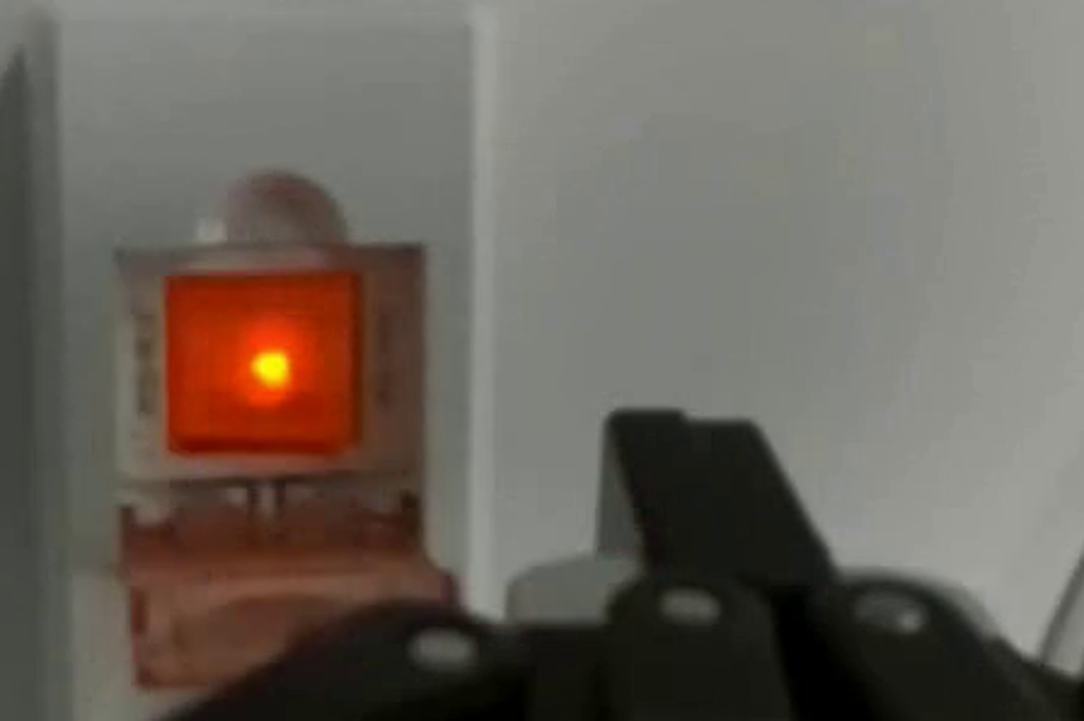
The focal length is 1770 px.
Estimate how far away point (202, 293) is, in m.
0.183
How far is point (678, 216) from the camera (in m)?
0.231
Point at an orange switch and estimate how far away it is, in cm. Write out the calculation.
Location: (260, 325)
Edges: (168, 362), (356, 362)
Size in the image = 356 - 168 = 188 px
Real size ≈ 2.0 cm
Depth = focal length * real size / size in the image = 1770 * 2.0 / 188 = 18.8 cm
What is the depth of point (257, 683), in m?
0.117
